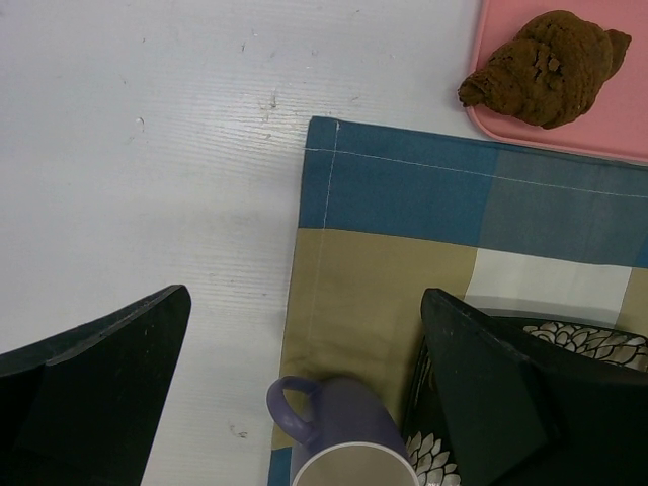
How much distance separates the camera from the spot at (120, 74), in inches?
10.9 inches
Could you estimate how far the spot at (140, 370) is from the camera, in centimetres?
11.0 centimetres
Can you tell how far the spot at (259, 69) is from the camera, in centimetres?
28.0 centimetres
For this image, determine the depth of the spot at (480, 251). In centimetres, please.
31.5 centimetres
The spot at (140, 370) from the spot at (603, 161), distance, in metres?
0.348 metres
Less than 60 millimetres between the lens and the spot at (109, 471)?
no
